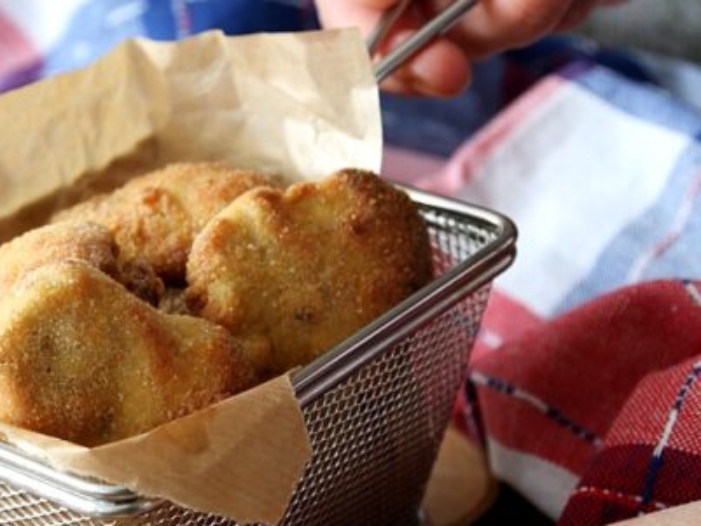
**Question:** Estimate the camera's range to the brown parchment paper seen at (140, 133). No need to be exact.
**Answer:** 72 centimetres

